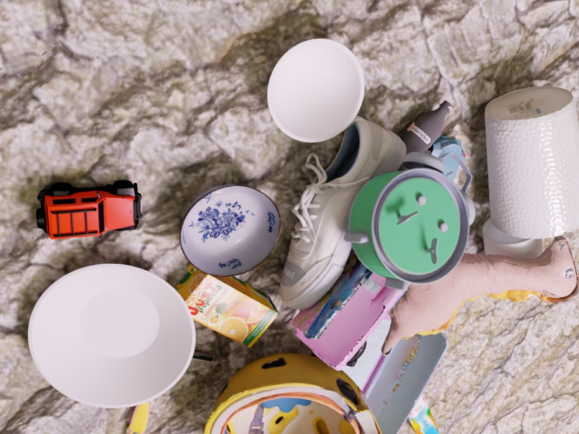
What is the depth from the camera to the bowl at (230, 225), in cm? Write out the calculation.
Edge pixels: (180, 231), (280, 230)
True span parallel to the image plane ≈ 11.3 cm
Span in pixels = sqrt((280 - 180)^2 + (231 - 230)^2) = 100 px
Focal length ≈ 580 px
Depth = focal length * true span / span in pixels = 580 * 11.3 / 100 = 65.5 cm
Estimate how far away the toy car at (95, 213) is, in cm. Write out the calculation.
Edge pixels: (35, 211), (141, 207)
True span parallel to the image plane ≈ 10.6 cm
Span in pixels = sqrt((141 - 35)^2 + (211 - 207)^2) = 106 px
Depth = focal length * true span / span in pixels = 580 * 10.6 / 106 = 58.0 cm
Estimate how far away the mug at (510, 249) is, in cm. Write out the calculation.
Edge pixels: (491, 218), (491, 296)
True span parallel to the image plane ≈ 11.4 cm
Span in pixels = 296 - 218 = 78 px
Depth = focal length * true span / span in pixels = 580 * 11.4 / 78 = 84.8 cm
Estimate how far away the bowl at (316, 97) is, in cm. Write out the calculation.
Edge pixels: (315, 39), (315, 142)
True span parallel to the image plane ≈ 11.3 cm
Span in pixels = 142 - 39 = 103 px
Depth = focal length * true span / span in pixels = 580 * 11.3 / 103 = 63.6 cm
